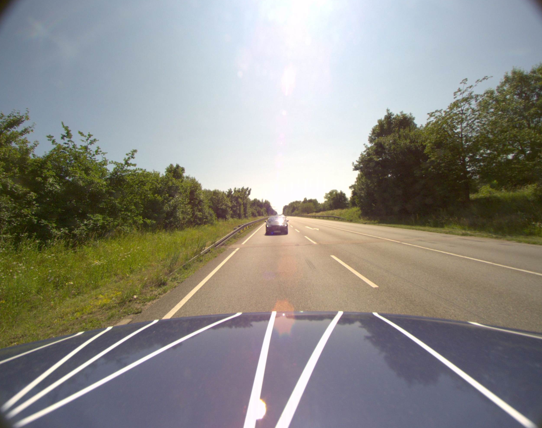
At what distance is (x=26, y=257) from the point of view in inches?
205

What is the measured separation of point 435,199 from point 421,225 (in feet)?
10.4

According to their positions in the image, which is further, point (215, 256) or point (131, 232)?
point (131, 232)

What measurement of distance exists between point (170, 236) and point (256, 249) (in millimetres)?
6276

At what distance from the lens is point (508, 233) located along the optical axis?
9.91 meters

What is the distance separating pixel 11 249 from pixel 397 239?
47.8 ft

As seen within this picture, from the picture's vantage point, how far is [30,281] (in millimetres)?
4700

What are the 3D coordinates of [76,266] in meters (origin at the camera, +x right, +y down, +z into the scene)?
(-5.48, 1.47, 5.64)

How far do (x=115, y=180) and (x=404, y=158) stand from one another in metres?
23.0

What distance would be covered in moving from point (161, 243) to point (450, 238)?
14655 millimetres

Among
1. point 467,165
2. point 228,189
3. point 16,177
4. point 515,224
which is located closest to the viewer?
point 16,177

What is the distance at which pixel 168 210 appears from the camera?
42.4 feet

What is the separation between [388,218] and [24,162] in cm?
2705

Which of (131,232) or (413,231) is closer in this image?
(131,232)

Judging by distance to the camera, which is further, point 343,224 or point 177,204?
point 343,224

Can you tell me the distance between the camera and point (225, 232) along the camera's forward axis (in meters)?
19.6

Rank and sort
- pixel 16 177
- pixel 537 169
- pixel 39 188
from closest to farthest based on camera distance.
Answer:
1. pixel 16 177
2. pixel 39 188
3. pixel 537 169

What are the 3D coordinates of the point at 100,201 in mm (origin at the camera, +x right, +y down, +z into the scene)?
(-7162, -512, 8394)

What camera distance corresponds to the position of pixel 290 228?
1967cm

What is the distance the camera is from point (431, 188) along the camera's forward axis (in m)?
17.6

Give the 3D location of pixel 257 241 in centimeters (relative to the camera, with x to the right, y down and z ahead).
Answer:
(-77, 167, 1175)

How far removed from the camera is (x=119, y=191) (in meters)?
9.58

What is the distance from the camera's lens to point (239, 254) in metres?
8.36
